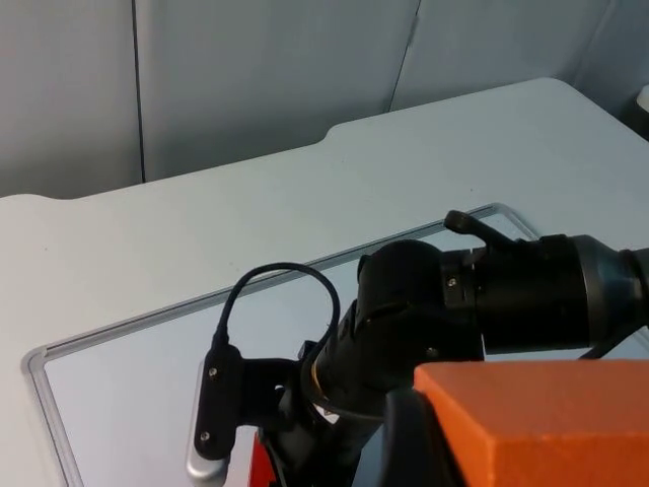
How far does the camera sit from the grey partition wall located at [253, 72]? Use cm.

roughly 79.9 cm

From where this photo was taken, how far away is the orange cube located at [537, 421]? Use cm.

roughly 8.9 cm

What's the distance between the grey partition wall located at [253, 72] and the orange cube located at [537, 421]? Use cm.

roughly 76.5 cm

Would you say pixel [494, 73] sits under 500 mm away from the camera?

no

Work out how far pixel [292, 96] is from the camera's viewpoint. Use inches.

roughly 33.9 in

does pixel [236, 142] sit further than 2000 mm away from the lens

no

